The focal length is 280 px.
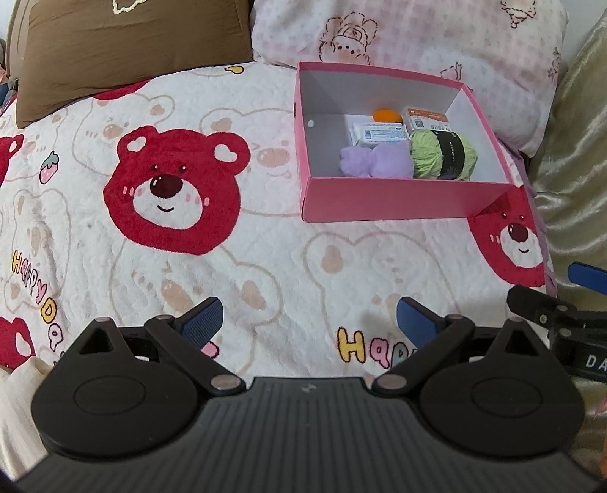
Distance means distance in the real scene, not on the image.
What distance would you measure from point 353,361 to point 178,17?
65.5 cm

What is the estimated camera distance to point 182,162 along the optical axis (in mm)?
386

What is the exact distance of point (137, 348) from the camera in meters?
0.080

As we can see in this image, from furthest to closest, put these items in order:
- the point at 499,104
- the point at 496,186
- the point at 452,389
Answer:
the point at 499,104 > the point at 496,186 > the point at 452,389

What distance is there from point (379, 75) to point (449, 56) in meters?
0.172

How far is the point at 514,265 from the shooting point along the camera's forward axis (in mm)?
365

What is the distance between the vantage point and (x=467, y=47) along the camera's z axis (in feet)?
1.188

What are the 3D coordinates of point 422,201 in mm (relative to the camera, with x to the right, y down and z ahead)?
(144, -43, 330)

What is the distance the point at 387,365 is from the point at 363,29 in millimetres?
521

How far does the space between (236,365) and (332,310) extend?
0.130 m

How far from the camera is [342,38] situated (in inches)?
16.10

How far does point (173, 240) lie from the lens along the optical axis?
1.114 feet

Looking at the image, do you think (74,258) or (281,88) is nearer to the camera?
(74,258)

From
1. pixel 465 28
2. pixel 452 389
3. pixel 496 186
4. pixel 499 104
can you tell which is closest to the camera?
pixel 452 389

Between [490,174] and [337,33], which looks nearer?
[490,174]

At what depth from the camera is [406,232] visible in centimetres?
37.7

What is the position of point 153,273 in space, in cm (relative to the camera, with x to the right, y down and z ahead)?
(-19.1, 4.7, 31.7)

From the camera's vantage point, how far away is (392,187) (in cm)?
29.5

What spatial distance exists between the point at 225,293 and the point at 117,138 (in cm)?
34.0

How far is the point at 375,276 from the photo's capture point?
349 mm

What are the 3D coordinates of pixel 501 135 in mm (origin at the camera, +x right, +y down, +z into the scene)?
(390, -200, 441)

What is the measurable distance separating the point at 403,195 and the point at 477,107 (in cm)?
22.2
